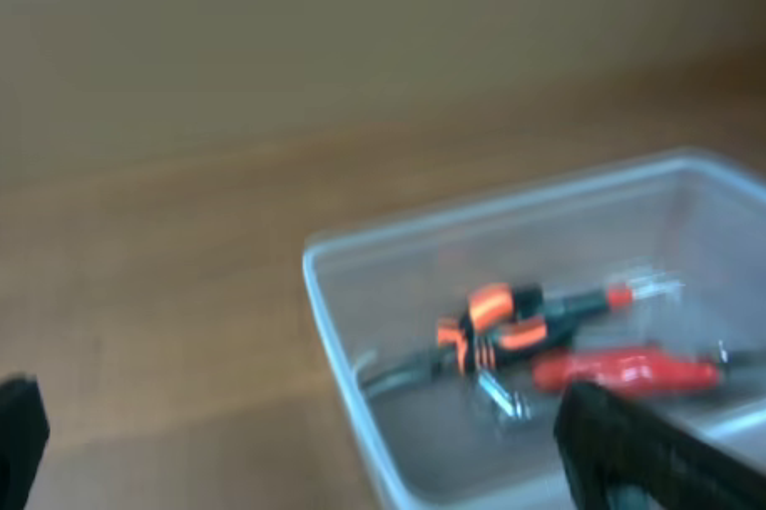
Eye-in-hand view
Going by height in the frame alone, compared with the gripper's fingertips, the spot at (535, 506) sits lower.
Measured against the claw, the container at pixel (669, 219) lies right.
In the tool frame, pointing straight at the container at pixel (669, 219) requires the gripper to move down.
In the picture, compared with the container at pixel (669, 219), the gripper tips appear lower.
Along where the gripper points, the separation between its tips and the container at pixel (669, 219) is 30 cm.
